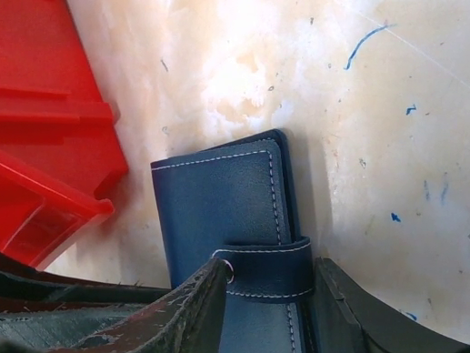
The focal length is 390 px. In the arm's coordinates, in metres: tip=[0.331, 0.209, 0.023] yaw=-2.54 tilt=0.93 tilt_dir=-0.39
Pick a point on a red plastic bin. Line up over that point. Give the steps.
Red plastic bin: at (11, 163)
Spot straight below the gripper: (272, 266)
Error right in the image ≈ -0.103 m
Error up in the image ≈ 0.038 m
Image right, in the arm's axes = (cos(yaw), sin(yaw)) = (cos(-2.54), sin(-2.54)) = (-0.824, -0.566)
Image up, in the arm's axes = (-sin(yaw), cos(yaw)) = (0.566, -0.824)
Move = error right × image right + error up × image up = -0.103 × (-0.824, -0.566) + 0.038 × (0.566, -0.824) = (0.106, 0.027) m
Target = tip + move = (0.331, 0.209) + (0.106, 0.027) = (0.437, 0.236) m
Distance to move = √(0.106² + 0.027²) = 0.109 m
Already lined up (within 0.02 m)? 0.109 ≥ 0.02, so no
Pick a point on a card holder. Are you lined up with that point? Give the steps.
Card holder: at (225, 196)
Spot straight below the gripper: (272, 266)
Error right in the image ≈ -0.025 m
Error up in the image ≈ 0.026 m
Image right, in the arm's axes = (cos(yaw), sin(yaw)) = (cos(-2.54), sin(-2.54)) = (-0.824, -0.566)
Image up, in the arm's axes = (-sin(yaw), cos(yaw)) = (0.566, -0.824)
Move = error right × image right + error up × image up = -0.025 × (-0.824, -0.566) + 0.026 × (0.566, -0.824) = (0.035, -0.007) m
Target = tip + move = (0.331, 0.209) + (0.035, -0.007) = (0.366, 0.202) m
Distance to move = √(0.035² + (-0.007)²) = 0.036 m
Lined up (within 0.02 m)? 0.036 ≥ 0.02, so no
